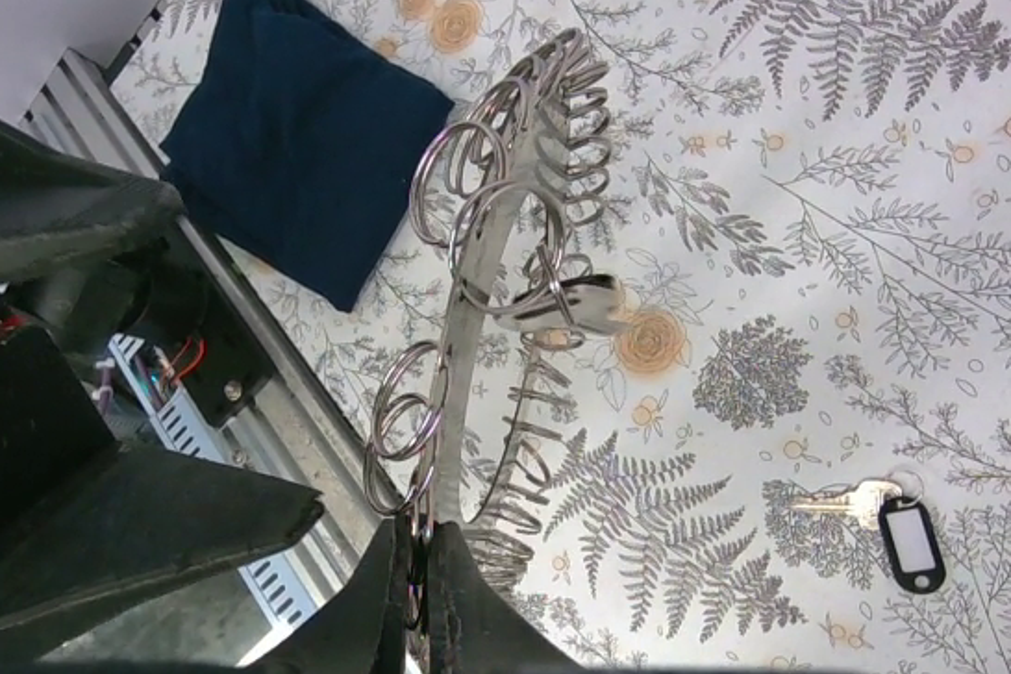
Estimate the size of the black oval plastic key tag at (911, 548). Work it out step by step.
Real span ≈ 4.7 cm
Edges: (896, 499), (926, 592)
Span in pixels = √((926 − 896)² + (592 − 499)²) = 98 px
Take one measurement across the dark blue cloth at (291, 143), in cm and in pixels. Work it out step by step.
Real span ≈ 16.7 cm
Edges: (235, 243), (352, 37)
Span in pixels = √((352 − 235)² + (243 − 37)²) = 237 px
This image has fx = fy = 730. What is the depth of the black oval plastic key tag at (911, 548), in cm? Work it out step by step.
Distance = focal length × real span ÷ span in pixels = 730 × 4.7 ÷ 98 = 35.0 cm
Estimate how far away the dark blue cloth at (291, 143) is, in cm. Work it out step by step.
Distance = focal length × real span ÷ span in pixels = 730 × 16.7 ÷ 237 = 51.4 cm
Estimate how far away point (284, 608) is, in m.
0.517
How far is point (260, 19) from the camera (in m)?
0.495
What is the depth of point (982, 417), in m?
0.349
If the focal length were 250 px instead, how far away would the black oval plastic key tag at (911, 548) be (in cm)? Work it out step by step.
Distance = focal length × real span ÷ span in pixels = 250 × 4.7 ÷ 98 = 12.0 cm
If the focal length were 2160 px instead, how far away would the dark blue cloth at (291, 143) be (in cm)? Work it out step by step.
Distance = focal length × real span ÷ span in pixels = 2160 × 16.7 ÷ 237 = 152.2 cm
